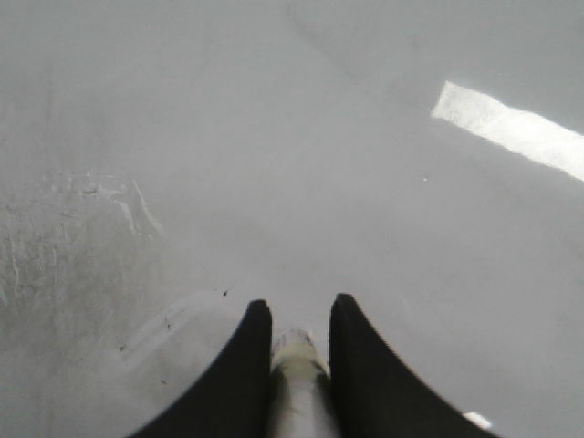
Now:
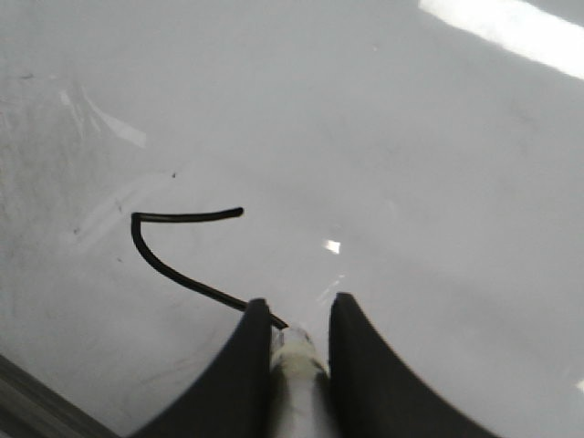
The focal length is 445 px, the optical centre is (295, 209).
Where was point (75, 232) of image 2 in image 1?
[121, 349]
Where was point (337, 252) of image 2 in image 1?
hidden
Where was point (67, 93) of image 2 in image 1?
[128, 209]
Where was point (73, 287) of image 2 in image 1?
[112, 410]
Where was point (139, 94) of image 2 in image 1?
[197, 212]
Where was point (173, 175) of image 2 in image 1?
[224, 293]
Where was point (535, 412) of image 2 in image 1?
out of view
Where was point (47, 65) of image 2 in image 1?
[112, 182]
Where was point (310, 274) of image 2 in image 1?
hidden
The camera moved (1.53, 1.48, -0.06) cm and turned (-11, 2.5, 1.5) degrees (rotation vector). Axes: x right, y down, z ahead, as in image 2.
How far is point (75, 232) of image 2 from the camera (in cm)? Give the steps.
Same point in image 1: (121, 349)
Lens distortion: small
Corrected for the turn = (121, 349) rotated by (11, -2.5, -1.5) degrees = (109, 266)
Disparity in x = 109 - 75 = 34 px
Pixels from centre = 109 - 295 = -186 px
Depth = (focal length · move right - pixels from centre · move ahead) / disparity = (445 · 1.53 - (-186) · (-0.06)) / 34 = (680.85 - 11.16) / 34 = 669.69 / 34 = 19.7 cm
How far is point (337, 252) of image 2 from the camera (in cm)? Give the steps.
Same point in image 1: hidden, so can't triangulate
Estimated depth ≈ 19.0 cm
